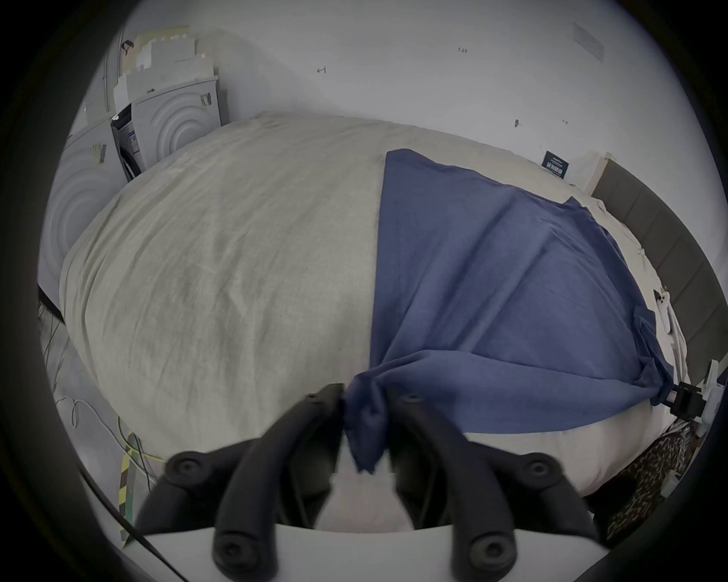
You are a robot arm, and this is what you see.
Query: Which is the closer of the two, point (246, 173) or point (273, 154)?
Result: point (246, 173)
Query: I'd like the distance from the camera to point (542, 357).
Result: 0.149 m
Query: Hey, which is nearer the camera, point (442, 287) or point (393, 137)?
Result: point (442, 287)
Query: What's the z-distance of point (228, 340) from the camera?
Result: 0.128 m
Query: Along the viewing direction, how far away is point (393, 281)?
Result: 0.174 m
